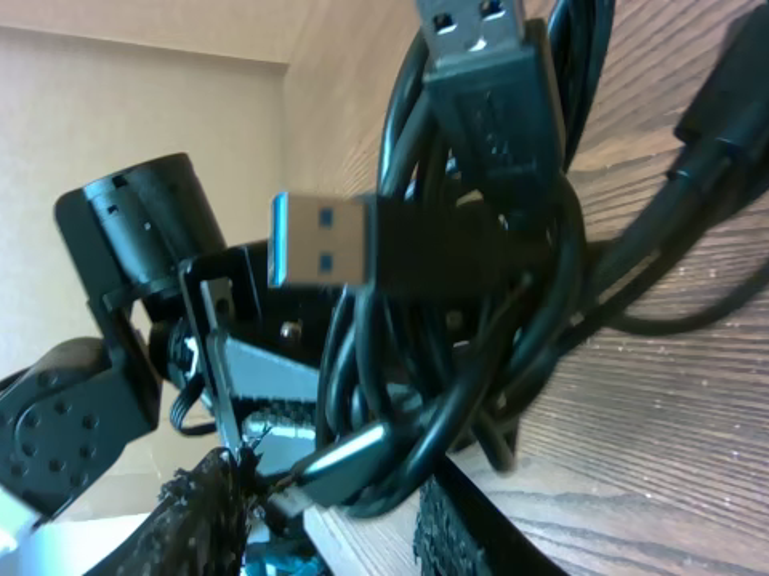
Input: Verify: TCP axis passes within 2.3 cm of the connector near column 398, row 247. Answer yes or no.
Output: no
